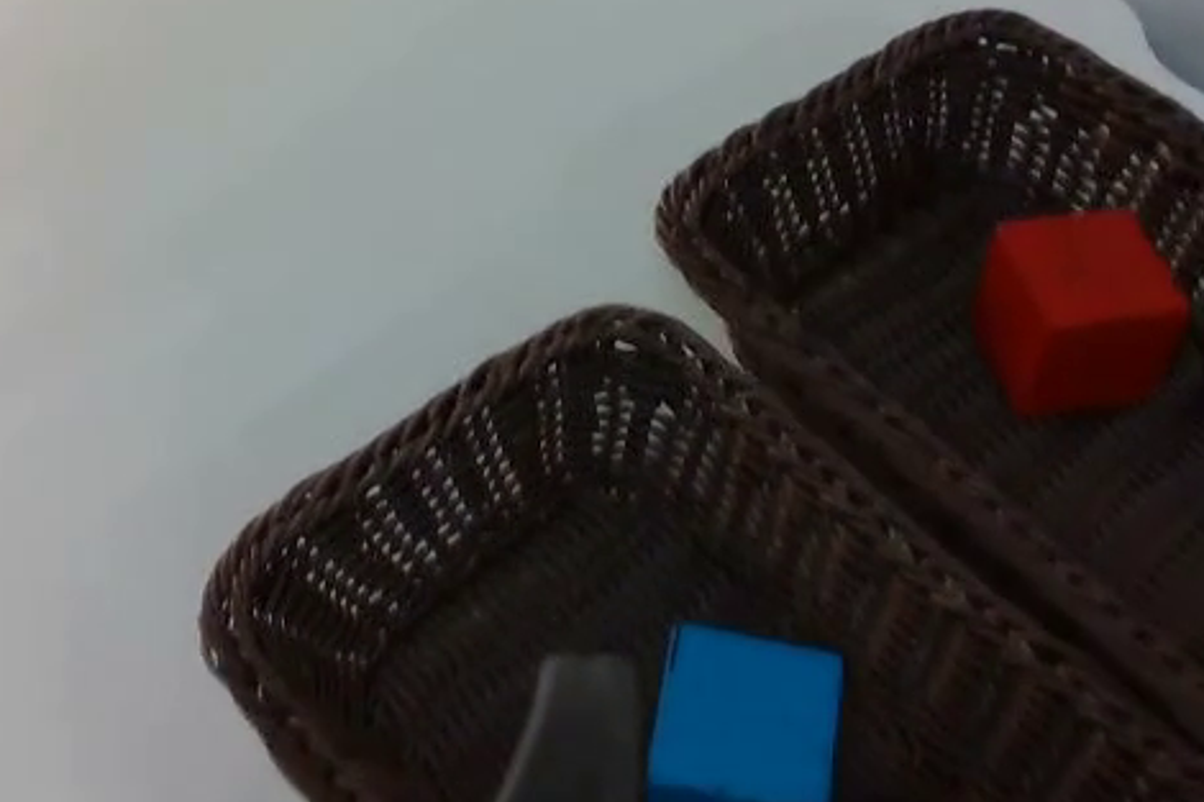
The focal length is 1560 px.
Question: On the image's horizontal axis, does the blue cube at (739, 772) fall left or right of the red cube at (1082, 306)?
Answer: left

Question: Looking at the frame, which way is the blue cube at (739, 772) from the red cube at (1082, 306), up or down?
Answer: down

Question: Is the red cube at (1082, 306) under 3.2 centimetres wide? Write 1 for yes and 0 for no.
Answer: 0

